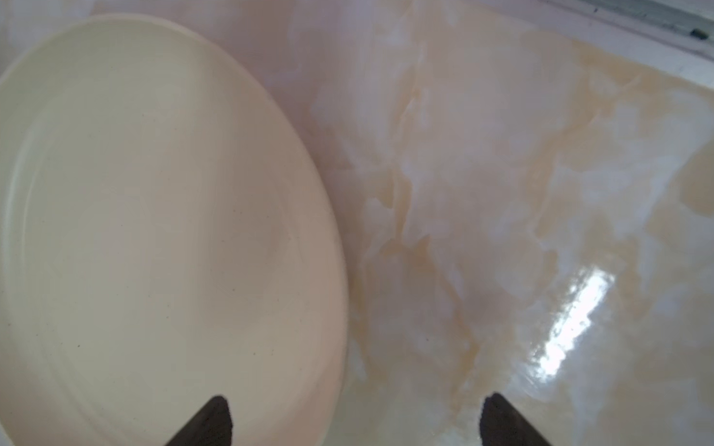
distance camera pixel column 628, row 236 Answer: That's 0.111 m.
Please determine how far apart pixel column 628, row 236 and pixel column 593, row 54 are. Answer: About 0.059 m, straight-line.
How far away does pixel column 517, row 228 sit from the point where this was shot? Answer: About 0.119 m.
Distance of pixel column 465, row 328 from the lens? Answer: I'd estimate 0.125 m.
